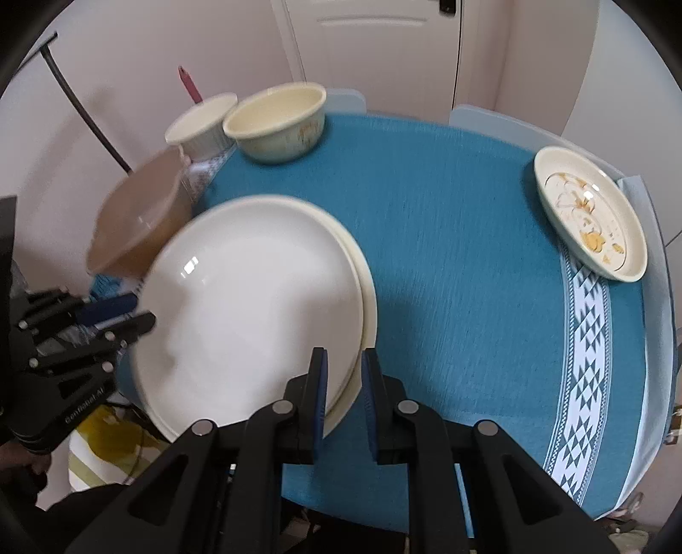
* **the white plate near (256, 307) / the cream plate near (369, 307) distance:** 8 centimetres
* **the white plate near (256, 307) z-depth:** 17 centimetres
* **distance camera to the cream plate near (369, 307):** 14 centimetres
